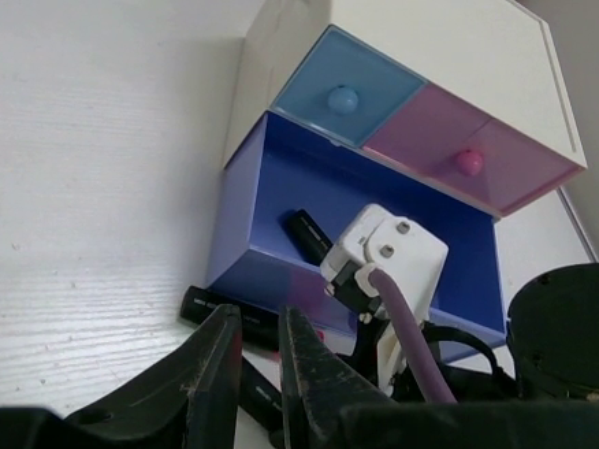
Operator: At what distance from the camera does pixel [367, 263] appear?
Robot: 23.2cm.
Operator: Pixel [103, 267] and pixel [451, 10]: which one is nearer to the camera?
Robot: Pixel [103, 267] is closer.
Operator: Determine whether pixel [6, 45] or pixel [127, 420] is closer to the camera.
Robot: The nearer one is pixel [127, 420].
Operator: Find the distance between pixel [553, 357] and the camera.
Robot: It's about 17.6cm away.
